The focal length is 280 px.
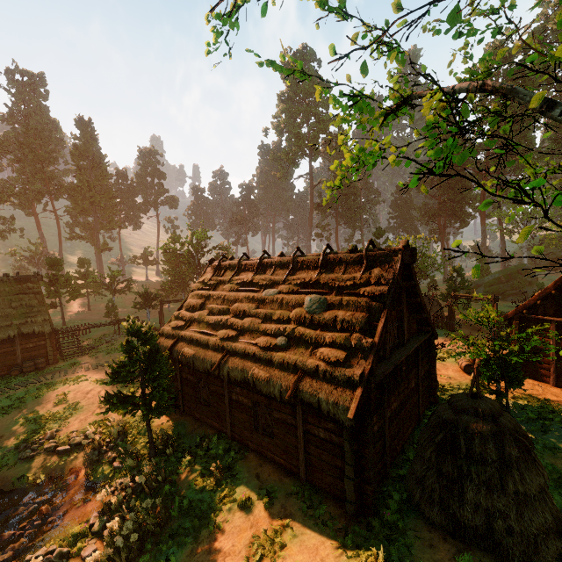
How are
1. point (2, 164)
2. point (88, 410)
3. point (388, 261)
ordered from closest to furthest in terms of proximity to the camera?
1. point (388, 261)
2. point (88, 410)
3. point (2, 164)

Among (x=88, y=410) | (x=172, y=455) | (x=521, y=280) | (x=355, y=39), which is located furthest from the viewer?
(x=521, y=280)

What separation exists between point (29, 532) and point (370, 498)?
12088 mm

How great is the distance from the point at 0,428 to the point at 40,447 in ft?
13.0

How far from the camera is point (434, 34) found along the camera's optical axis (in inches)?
263

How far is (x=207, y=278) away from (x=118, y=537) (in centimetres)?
1177

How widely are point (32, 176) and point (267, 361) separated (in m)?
63.0

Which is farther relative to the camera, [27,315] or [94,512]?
[27,315]

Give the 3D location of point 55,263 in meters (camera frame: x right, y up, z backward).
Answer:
(-28.00, 2.13, -34.94)

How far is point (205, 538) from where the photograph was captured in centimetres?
824

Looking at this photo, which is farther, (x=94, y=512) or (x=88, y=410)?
(x=88, y=410)

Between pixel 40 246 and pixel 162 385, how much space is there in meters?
58.1

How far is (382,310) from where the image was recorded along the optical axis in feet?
31.3

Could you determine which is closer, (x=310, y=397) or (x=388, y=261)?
(x=310, y=397)

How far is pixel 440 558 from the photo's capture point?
6332 mm

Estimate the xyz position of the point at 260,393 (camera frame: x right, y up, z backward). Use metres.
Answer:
(-0.80, -4.35, -10.84)

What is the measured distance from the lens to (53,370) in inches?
904

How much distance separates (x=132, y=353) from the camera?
12.2 m

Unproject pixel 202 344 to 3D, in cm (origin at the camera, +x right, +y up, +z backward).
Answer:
(-373, -302, -1334)

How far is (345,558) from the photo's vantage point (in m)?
6.77

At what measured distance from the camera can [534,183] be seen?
2916 mm

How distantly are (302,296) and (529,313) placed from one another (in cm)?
1409

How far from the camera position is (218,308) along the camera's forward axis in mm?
14414
